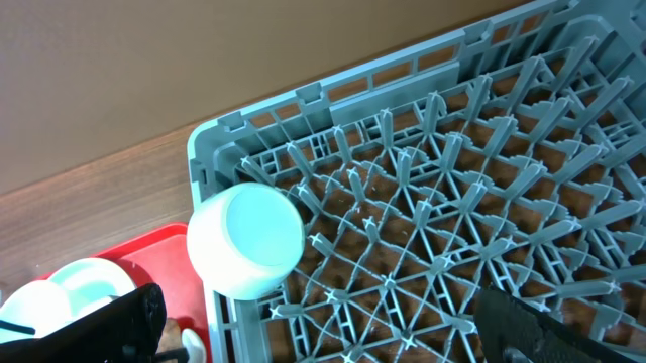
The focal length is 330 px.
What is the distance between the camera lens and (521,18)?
340 millimetres

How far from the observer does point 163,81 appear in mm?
422

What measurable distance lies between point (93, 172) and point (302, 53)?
0.381m

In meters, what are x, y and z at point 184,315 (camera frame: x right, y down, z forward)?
(-0.166, 0.165, 0.400)

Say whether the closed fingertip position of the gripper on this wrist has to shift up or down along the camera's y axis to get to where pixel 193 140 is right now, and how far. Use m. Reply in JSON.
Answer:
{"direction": "up", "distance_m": 0.080}

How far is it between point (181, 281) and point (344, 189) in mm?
240

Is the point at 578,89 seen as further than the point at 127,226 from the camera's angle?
No

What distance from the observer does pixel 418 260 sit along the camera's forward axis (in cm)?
34.9

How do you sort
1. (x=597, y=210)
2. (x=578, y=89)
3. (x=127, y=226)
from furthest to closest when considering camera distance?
(x=127, y=226), (x=578, y=89), (x=597, y=210)

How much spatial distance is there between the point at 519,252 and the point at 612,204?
0.106m

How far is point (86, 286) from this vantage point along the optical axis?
43.6cm

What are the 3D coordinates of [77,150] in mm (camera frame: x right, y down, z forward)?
(-369, -46, 494)

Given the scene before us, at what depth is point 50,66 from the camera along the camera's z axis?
1.196ft

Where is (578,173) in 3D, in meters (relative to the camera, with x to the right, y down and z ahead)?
(0.280, -0.008, 0.350)

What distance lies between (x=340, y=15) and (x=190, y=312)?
1.343 feet

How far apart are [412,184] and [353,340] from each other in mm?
184

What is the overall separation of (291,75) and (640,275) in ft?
1.454

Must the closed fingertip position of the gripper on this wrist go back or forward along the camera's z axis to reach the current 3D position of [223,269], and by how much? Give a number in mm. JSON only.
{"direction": "forward", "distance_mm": 193}

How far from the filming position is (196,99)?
0.464 metres

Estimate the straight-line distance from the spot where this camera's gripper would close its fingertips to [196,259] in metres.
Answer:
0.234

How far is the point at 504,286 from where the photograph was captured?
1.083 feet

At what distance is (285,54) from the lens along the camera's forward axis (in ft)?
1.422

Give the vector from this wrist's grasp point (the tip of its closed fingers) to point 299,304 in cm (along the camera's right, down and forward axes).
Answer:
(-2.2, 10.1, 26.7)

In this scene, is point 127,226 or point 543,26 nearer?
point 543,26

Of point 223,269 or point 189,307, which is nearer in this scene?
point 223,269

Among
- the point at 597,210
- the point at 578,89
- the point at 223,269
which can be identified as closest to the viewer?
the point at 223,269

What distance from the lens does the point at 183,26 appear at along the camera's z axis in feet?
1.194
